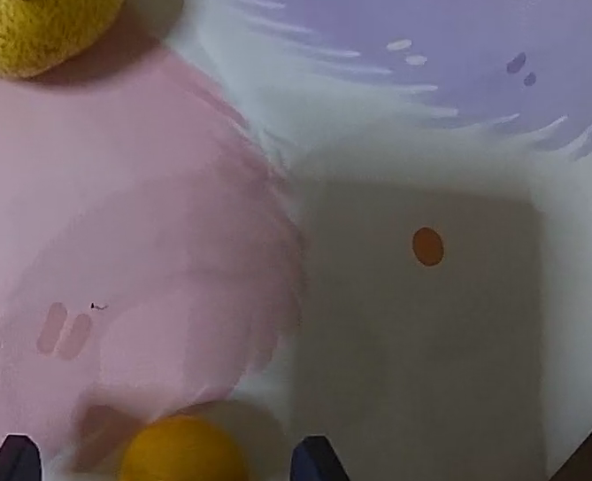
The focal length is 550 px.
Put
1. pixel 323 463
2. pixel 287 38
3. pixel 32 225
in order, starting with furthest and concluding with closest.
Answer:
pixel 287 38, pixel 32 225, pixel 323 463

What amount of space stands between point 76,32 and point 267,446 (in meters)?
0.123

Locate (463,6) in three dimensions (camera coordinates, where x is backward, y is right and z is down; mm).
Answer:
(-215, 77, -101)

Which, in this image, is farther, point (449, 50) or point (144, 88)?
point (449, 50)

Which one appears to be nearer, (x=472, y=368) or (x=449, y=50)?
(x=472, y=368)

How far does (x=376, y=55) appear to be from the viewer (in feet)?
0.624

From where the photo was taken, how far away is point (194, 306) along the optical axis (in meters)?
0.148

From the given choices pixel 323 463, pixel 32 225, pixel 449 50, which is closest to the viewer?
pixel 323 463

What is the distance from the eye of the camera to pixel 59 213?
0.141 meters

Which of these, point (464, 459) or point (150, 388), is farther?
point (464, 459)

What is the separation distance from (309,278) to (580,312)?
11.9 centimetres

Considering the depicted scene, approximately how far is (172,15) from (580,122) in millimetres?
180

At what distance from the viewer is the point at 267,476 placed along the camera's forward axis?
0.144m

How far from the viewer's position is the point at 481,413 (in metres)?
0.172

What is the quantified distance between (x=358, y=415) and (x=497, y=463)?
0.060 m

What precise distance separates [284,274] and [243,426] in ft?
0.148

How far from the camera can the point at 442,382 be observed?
0.169m

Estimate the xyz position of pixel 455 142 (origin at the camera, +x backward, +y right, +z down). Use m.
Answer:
(-0.193, 0.059, -0.036)

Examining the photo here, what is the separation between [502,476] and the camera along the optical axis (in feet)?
0.561

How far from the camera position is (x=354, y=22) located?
19.1 cm

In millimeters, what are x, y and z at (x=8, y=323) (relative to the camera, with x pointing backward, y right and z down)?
(-130, -76, 21)

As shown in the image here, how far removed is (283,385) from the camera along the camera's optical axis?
0.151m
